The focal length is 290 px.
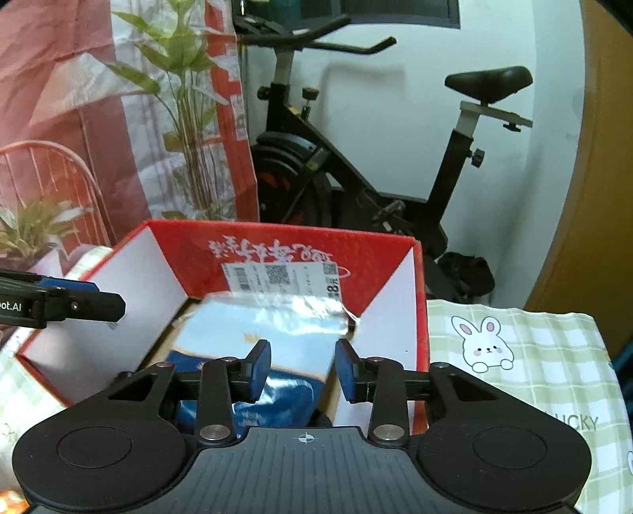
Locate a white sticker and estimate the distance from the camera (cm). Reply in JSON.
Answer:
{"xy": [283, 277], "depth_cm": 30.5}

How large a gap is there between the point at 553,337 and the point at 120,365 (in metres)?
0.532

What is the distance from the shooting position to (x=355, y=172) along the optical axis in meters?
0.876

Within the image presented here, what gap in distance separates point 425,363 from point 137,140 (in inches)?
28.08

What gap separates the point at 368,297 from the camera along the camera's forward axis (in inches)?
11.51

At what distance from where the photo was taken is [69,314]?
135 mm

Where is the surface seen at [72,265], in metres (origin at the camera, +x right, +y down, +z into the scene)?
(-0.507, -0.023, 0.502)

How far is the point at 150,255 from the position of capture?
0.320 metres

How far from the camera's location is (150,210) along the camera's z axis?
66.0cm

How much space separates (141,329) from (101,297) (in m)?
0.156

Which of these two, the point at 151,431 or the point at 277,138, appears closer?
the point at 151,431

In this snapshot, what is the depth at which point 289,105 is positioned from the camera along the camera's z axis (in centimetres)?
85.3

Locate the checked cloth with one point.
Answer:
[554, 376]

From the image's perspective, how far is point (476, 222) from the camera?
3.297ft

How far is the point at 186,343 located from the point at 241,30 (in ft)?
2.926

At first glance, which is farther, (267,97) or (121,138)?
(267,97)

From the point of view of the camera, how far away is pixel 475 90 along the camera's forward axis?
520 mm

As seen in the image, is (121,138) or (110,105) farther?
(121,138)

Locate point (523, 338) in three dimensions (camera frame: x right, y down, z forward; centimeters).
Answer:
(28.0, 7.9, 29.4)
